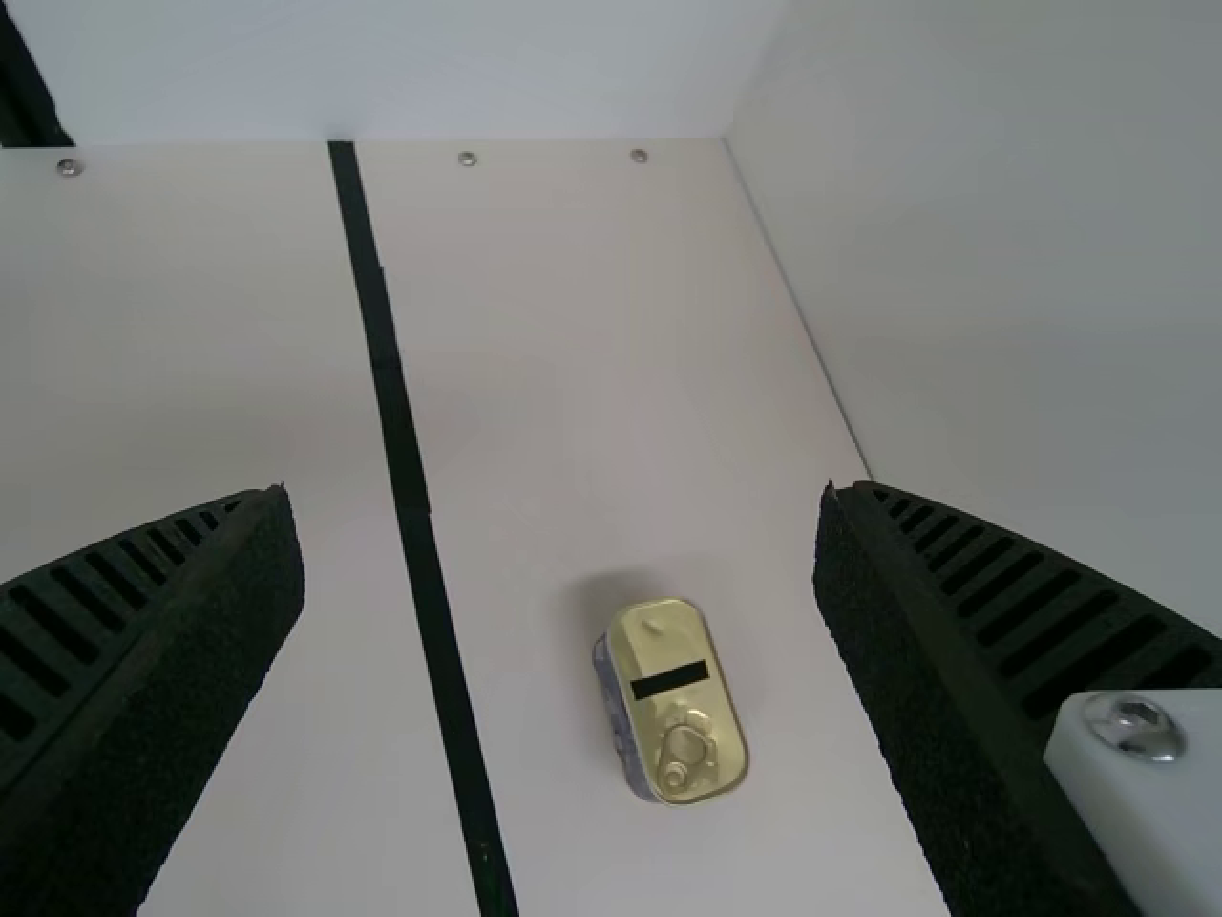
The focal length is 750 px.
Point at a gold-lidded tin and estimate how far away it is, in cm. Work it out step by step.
Pixel: (674, 705)
Opposite edges: (635, 605), (699, 801)
Size in pixels = sqrt((699 - 635)^2 + (801 - 605)^2) = 206 px
Actual size ≈ 10.0 cm
Distance = focal length * actual size / size in pixels = 750 * 10.0 / 206 = 36.4 cm
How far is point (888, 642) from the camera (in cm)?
8.8
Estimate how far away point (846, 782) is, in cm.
43.6
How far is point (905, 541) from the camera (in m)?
0.10
